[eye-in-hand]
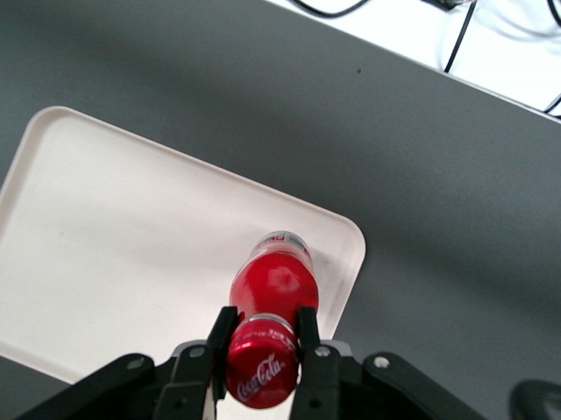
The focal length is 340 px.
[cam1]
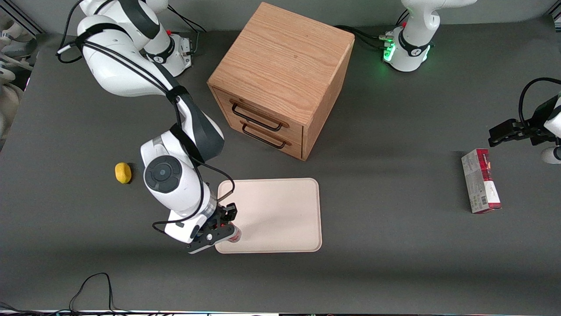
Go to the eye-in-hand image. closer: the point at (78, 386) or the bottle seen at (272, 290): the point at (78, 386)
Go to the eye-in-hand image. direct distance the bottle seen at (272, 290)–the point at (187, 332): 241 millimetres
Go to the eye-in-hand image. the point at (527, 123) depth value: 360 millimetres
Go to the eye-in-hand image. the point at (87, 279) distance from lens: 355 millimetres
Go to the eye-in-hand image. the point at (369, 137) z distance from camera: 360 millimetres
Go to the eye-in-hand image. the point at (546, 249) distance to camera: 357 millimetres
